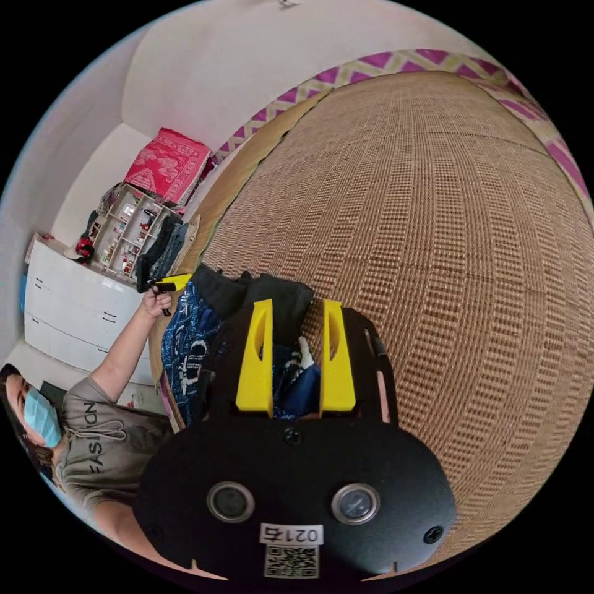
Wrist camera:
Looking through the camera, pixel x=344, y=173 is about 0.26 m away.
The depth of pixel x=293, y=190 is 0.34 m.
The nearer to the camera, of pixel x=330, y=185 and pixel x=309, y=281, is pixel x=309, y=281.
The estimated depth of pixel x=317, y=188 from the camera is 0.29 m.
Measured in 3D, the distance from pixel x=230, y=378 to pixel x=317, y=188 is 0.34 m.
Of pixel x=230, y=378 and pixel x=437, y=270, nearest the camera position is pixel x=230, y=378.
